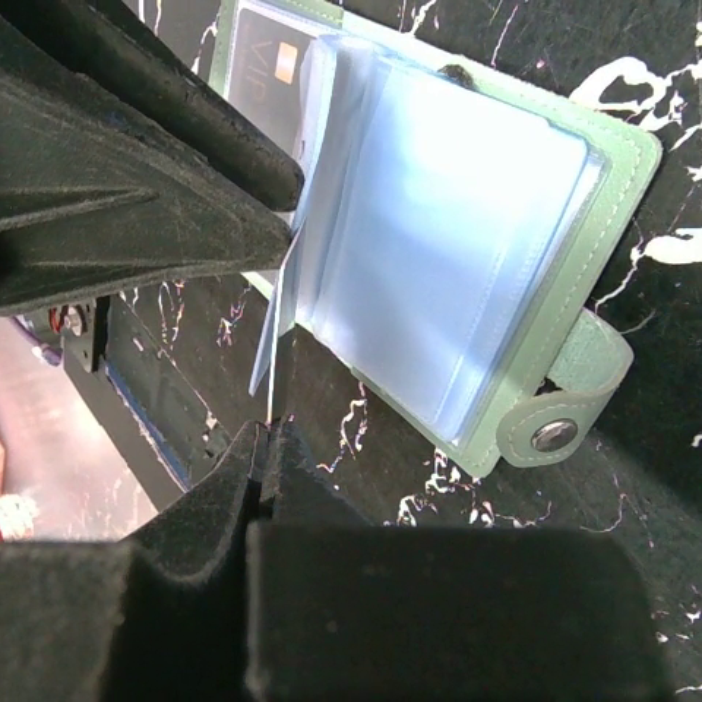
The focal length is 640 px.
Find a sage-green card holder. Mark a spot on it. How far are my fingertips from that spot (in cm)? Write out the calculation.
Where the fingertips would meet: at (268, 432), depth ≈ 14.9 cm
Sage-green card holder: at (476, 179), depth ≈ 15.8 cm
Ahead = object depth - fingertip depth = 15.8 - 14.9 = 0.9 cm
Right of the fingertips ≈ 5.1 cm
Down from the fingertips ≈ -6.2 cm
Straight-line distance = sqrt(ahead^2 + right^2 + down^2) = sqrt(0.9^2 + 5.1^2 + (-6.2)^2) = 8.1 cm
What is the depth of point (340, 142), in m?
0.19
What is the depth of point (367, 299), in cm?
19.9
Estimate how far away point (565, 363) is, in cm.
16.1
